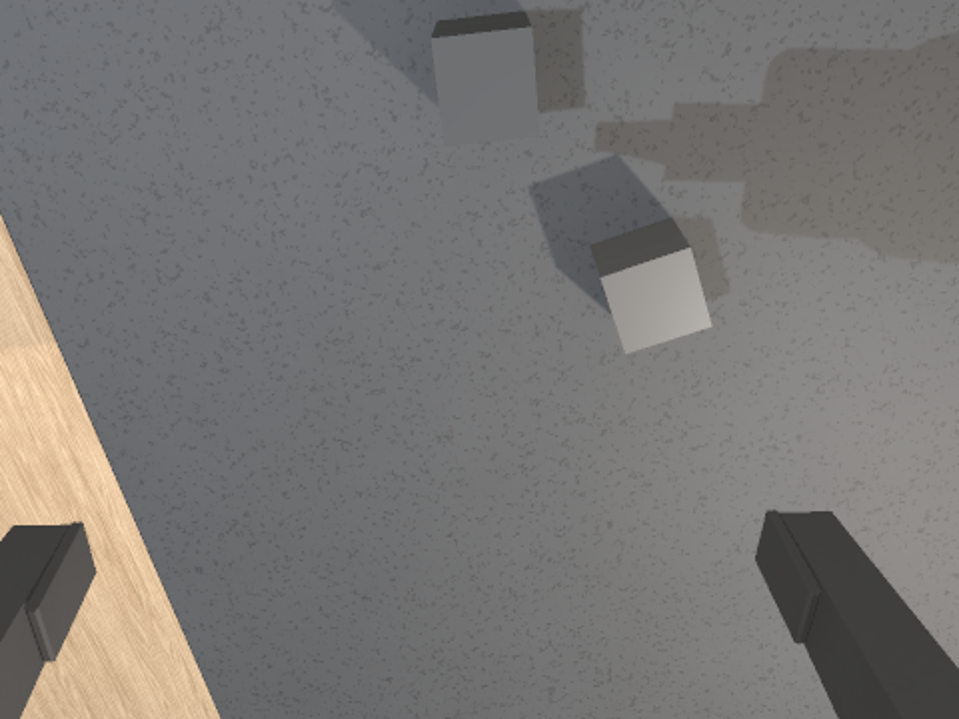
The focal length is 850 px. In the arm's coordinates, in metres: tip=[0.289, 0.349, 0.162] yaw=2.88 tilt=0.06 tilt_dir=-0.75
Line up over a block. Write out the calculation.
Block: at (486, 78)
Spot straight below the gripper: (460, 134)
Gap right in the picture ≈ 0.008 m
Gap up in the picture ≈ 0.026 m
Picture right, in the arm's axes = (cos(yaw), sin(yaw)) = (cos(2.88), sin(2.88)) = (-0.966, 0.259)
Picture up, in the arm's axes = (-sin(yaw), cos(yaw)) = (-0.259, -0.966)
Move = gap right × picture right + gap up × picture up = 0.008 × (-0.966, 0.259) + 0.026 × (-0.259, -0.966) = (-0.014, -0.023) m
Goal = tip + move = (0.289, 0.349) + (-0.014, -0.023) = (0.275, 0.326) m
Length of the move = √((-0.014)² + (-0.023)²) = 0.027 m
Already lined up (within 0.02 m)? 0.027 ≥ 0.02, so no
